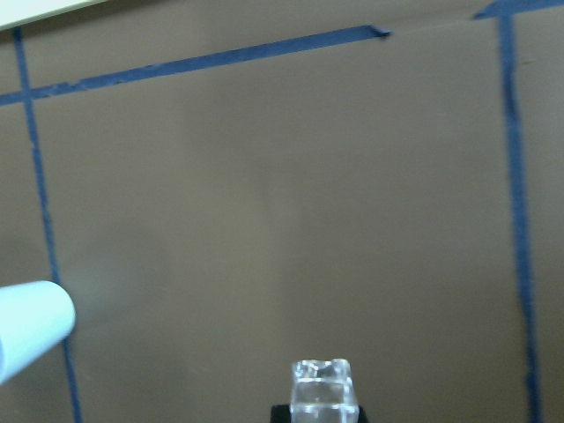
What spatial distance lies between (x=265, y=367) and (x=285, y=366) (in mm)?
17

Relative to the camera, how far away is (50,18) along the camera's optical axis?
1.167 ft

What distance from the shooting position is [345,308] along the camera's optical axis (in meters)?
0.318

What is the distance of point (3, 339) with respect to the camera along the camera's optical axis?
0.302 meters

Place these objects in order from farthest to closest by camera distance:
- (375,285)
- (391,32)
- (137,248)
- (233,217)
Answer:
(137,248)
(233,217)
(375,285)
(391,32)

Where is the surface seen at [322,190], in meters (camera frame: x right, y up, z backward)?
(0.031, 0.015, -0.312)

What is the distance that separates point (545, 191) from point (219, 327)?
0.876 feet

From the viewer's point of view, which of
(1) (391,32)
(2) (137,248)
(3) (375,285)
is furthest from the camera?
(2) (137,248)

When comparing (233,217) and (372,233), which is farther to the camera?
(233,217)

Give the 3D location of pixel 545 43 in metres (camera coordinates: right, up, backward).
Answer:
(0.172, 0.109, -0.265)

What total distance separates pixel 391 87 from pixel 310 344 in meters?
0.207

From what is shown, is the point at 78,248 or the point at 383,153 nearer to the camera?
the point at 383,153

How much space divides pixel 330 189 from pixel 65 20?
0.896ft

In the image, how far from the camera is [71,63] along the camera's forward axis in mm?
355

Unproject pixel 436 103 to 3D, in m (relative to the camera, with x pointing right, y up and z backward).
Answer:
(0.107, 0.075, -0.285)

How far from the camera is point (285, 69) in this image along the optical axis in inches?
12.17

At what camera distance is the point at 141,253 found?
1.175 ft

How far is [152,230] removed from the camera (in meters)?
0.353

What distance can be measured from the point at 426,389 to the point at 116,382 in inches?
10.81

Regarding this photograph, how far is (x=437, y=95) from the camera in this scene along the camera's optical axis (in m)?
0.285

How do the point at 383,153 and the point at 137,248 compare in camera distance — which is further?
the point at 137,248

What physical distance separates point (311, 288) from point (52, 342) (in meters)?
0.234

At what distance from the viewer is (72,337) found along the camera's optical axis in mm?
387
